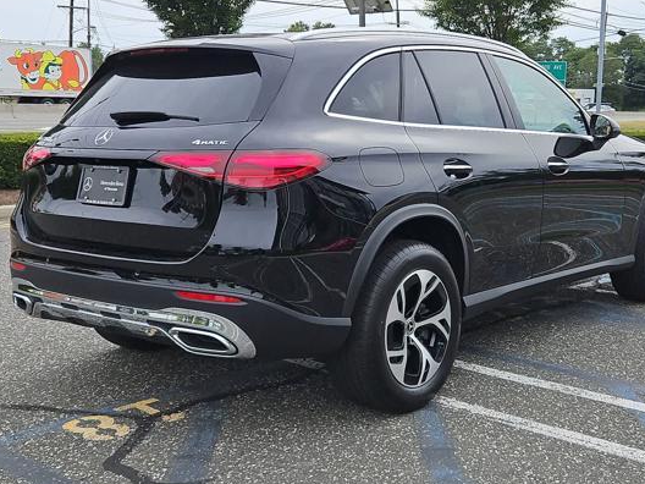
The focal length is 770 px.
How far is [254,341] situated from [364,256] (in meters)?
0.57

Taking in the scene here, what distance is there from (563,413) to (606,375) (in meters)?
0.64

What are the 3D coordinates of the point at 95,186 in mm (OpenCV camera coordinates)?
(-961, -236, 3307)

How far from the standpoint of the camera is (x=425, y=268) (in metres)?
3.44

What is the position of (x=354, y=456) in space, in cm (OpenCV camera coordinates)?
(13, 85, 307)

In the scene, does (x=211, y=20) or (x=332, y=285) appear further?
(x=211, y=20)

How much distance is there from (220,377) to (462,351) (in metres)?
1.38

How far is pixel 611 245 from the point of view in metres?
4.92

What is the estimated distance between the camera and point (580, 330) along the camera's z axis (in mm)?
4804

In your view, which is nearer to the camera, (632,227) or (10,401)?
(10,401)

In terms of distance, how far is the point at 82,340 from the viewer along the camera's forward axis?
15.5 feet

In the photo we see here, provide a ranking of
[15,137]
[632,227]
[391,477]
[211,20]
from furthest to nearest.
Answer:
1. [211,20]
2. [15,137]
3. [632,227]
4. [391,477]

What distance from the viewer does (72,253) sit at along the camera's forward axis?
11.0 feet

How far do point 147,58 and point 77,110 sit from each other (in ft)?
1.46

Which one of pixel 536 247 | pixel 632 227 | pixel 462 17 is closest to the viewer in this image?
pixel 536 247

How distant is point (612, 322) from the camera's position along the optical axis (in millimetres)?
5002

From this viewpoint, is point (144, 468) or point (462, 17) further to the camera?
point (462, 17)

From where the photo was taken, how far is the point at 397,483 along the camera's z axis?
2843mm

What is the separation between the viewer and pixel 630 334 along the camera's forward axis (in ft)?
15.5

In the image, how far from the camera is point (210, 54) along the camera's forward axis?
340cm

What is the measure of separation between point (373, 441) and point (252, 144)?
1.31m

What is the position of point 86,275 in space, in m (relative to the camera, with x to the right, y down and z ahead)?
(-0.99, 0.14, 3.26)

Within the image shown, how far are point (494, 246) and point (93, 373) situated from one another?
219 cm
